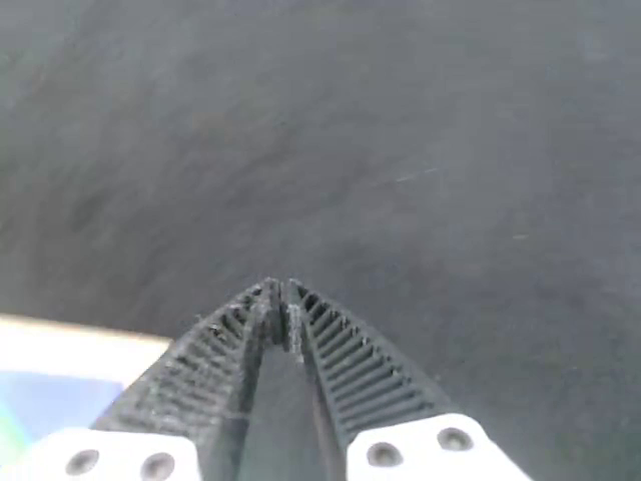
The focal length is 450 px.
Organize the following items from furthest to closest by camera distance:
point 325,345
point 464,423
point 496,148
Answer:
1. point 496,148
2. point 325,345
3. point 464,423

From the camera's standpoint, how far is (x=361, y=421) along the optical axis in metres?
0.083

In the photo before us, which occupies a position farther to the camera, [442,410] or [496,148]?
[496,148]

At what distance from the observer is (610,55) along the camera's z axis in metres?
0.182

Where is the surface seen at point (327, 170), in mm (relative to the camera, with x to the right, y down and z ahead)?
(5, -23, 168)

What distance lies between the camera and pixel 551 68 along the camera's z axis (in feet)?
0.588

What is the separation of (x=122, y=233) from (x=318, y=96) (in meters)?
0.086

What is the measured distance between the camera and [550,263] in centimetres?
17.1

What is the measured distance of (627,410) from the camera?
168 mm

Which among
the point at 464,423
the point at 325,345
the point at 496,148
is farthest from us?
the point at 496,148

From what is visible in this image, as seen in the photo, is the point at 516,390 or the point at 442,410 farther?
the point at 516,390

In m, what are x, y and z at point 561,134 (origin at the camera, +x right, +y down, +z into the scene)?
(0.096, -0.038, 0.177)

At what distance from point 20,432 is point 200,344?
9.1 cm

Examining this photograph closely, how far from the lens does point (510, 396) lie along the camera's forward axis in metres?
0.165

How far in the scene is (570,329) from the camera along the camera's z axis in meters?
0.169

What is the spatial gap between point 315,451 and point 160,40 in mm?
157

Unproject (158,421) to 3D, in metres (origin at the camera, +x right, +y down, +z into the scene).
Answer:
(-0.028, 0.033, 0.081)

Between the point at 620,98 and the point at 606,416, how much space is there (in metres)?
0.122

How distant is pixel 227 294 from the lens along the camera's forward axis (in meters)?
0.160

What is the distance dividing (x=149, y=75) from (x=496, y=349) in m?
0.160

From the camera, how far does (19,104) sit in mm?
161

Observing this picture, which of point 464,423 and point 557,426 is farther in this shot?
point 557,426

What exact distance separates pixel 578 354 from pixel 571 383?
0.036 feet
